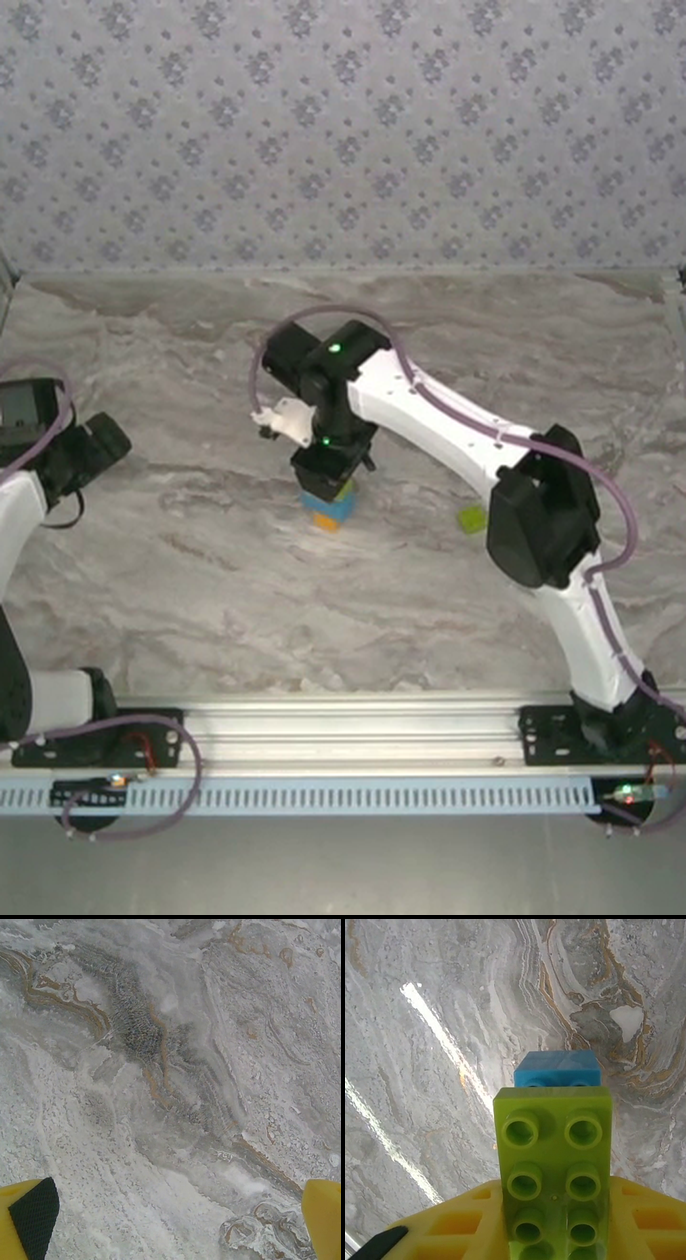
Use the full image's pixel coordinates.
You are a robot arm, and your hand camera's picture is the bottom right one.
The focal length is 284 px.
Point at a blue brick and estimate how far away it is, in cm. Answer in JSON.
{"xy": [557, 1068], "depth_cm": 11.2}
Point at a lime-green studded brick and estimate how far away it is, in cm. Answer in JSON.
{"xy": [554, 1151], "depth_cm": 8.0}
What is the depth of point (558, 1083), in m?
0.109
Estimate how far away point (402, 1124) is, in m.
0.209
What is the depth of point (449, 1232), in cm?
7.3
